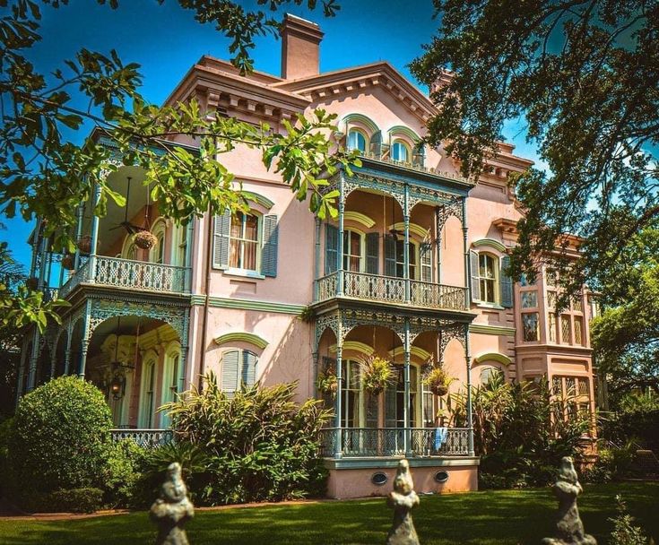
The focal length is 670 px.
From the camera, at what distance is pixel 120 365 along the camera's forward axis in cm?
1747

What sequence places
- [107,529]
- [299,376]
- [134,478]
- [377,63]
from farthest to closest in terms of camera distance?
[377,63]
[299,376]
[134,478]
[107,529]

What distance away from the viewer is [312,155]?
7.46 meters

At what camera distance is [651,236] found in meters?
21.1

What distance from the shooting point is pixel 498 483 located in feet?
57.2

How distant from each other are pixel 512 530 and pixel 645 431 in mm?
17970

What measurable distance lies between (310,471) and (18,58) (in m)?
11.1

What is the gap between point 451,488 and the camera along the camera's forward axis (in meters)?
16.8

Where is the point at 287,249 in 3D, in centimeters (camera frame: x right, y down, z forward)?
(-110, -60, 1744)

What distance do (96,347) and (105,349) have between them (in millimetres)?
1199

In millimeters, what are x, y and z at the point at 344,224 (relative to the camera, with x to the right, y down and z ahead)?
(424, -1336, 18609)

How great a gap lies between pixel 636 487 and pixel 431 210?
9352 mm

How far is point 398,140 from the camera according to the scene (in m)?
20.4

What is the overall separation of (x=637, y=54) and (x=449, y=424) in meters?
10.7

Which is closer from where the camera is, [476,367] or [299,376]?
[299,376]

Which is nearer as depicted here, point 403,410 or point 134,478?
point 134,478

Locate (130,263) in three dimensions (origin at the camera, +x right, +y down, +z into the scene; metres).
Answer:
(-4.66, -0.20, 15.66)

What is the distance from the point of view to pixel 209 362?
52.1ft

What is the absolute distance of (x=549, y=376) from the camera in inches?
807

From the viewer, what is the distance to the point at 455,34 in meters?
11.9

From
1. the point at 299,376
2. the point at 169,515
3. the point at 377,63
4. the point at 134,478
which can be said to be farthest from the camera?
the point at 377,63

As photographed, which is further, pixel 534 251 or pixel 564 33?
pixel 534 251

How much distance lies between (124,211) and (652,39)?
14.8 metres
